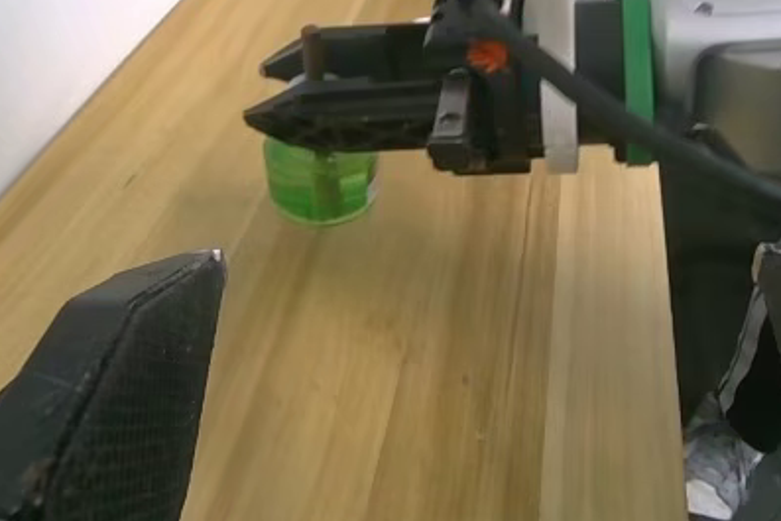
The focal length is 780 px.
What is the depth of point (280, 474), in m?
0.253
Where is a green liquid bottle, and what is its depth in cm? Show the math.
Location: (315, 187)
Edges: (267, 178), (374, 192)
Span in pixels = √((374 − 267)² + (192 − 178)²) = 108 px
Real span ≈ 4.4 cm
Depth = focal length × real span ÷ span in pixels = 780 × 4.4 ÷ 108 = 31.8 cm
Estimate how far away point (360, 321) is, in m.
0.297
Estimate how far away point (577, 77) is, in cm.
19.3
